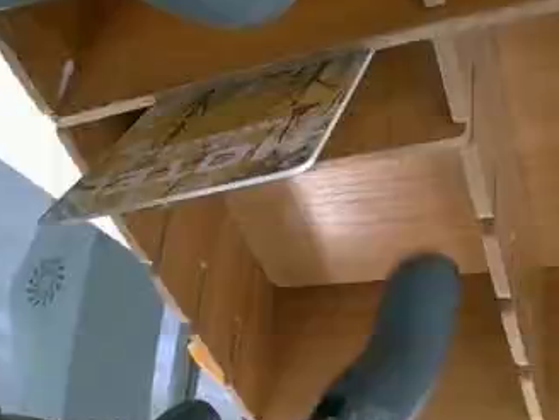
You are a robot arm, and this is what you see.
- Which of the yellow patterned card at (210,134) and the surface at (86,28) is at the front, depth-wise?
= yellow patterned card at (210,134)
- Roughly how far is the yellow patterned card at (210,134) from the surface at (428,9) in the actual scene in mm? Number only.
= 48
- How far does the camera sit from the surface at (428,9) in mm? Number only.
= 145
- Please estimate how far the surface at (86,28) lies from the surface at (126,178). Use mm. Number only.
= 78
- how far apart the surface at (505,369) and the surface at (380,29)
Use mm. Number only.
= 127
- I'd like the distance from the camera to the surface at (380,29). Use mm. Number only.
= 148
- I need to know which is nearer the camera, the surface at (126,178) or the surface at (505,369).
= surface at (126,178)
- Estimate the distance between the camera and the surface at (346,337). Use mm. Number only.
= 257
